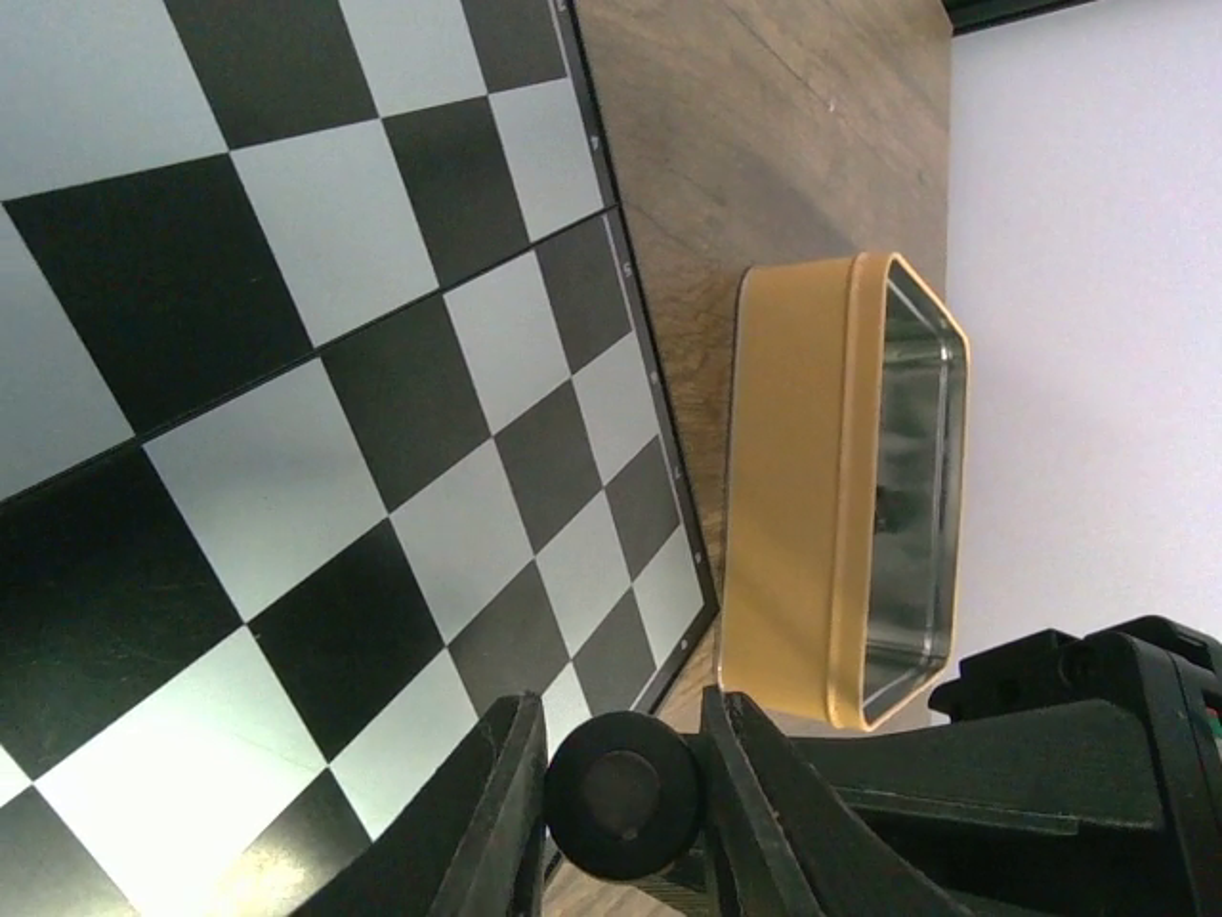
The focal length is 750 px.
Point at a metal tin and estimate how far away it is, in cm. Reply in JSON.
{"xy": [850, 354], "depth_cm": 27.3}
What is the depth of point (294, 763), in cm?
12.4
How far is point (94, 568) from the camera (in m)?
0.099
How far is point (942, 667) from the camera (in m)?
0.391
